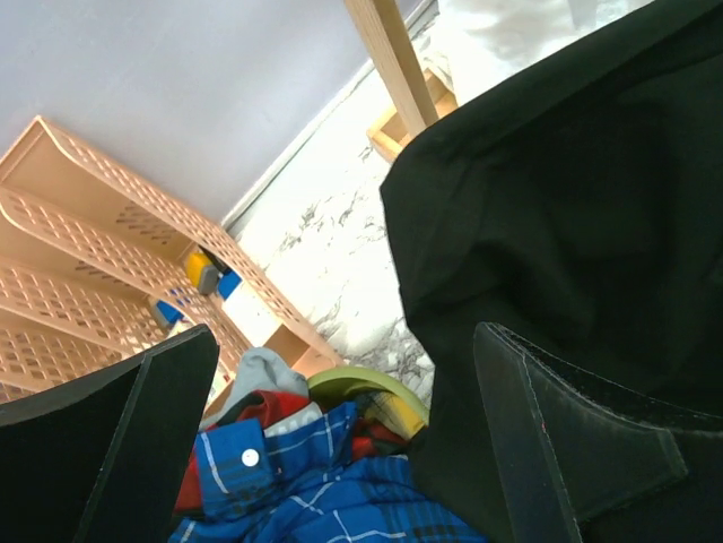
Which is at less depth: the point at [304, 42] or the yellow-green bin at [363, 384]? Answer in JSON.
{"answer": "yellow-green bin at [363, 384]"}

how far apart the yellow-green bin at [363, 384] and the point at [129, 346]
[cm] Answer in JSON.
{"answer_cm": 33}

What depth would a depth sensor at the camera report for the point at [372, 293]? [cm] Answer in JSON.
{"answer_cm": 55}

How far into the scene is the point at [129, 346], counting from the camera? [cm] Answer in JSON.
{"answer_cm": 54}

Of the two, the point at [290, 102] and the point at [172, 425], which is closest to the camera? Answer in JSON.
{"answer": "point at [172, 425]"}

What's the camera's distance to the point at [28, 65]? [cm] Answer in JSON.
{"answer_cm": 41}

